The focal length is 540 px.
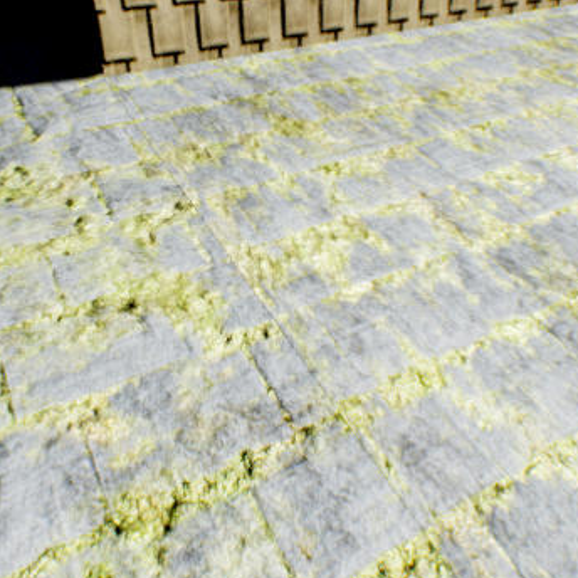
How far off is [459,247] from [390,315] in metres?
0.55

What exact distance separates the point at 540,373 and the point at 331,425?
0.78m

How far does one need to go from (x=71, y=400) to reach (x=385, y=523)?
0.95m

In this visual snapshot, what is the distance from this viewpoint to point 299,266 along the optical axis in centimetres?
217

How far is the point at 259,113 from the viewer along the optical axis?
9.57 feet

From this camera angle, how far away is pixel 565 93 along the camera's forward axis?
361cm

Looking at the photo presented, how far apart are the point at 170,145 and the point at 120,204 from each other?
51 cm

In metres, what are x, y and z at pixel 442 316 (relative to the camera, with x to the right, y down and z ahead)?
(0.56, 0.08, 2.12)

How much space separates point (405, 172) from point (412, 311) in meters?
0.92

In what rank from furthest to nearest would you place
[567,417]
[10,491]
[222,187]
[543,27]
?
[543,27]
[222,187]
[567,417]
[10,491]

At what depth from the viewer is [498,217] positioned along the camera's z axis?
2.58 metres

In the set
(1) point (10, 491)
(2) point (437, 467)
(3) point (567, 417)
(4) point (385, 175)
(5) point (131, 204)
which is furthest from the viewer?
(4) point (385, 175)

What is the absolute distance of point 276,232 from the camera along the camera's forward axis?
228cm

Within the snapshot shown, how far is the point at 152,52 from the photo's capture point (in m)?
3.03

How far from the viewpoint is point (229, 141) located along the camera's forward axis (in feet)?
8.81

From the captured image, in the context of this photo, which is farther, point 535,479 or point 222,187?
point 222,187

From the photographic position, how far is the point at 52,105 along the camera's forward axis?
2770 mm

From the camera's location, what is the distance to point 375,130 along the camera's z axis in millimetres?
2964

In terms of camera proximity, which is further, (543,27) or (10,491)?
(543,27)

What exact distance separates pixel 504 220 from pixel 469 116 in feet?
3.15

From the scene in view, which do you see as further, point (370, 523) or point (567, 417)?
point (567, 417)

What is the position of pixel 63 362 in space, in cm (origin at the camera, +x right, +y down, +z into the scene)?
(-73, 23, 172)

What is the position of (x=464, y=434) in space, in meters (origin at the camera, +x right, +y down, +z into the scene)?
(0.52, 0.42, 1.81)
